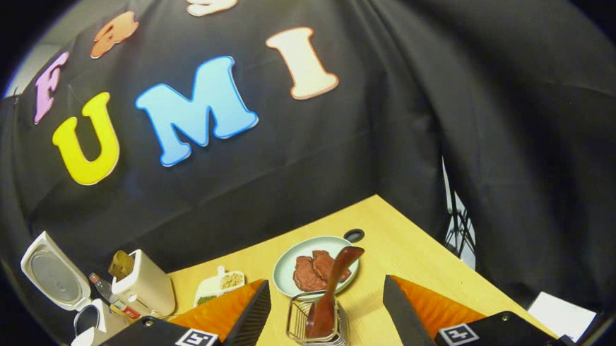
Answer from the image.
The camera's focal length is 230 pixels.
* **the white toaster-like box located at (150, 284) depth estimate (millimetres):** 418
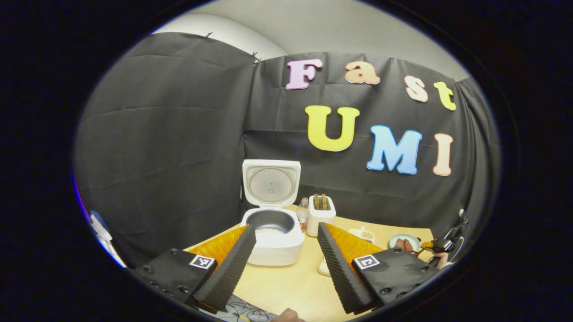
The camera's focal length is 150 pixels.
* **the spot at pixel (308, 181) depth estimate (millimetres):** 1044
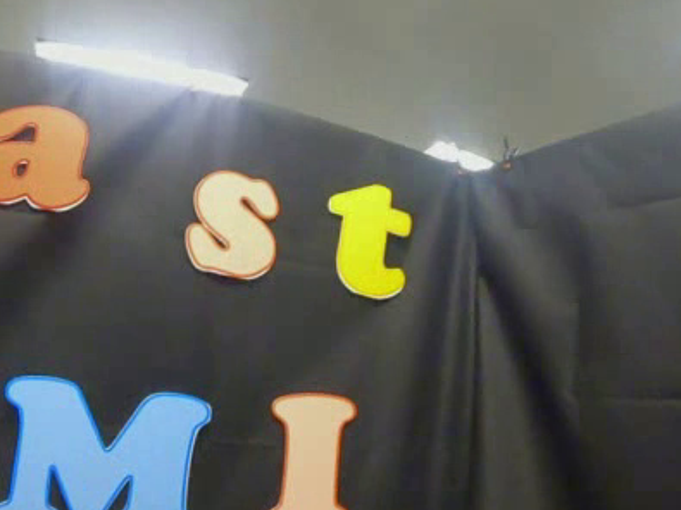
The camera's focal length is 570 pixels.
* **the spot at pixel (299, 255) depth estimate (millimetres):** 1116
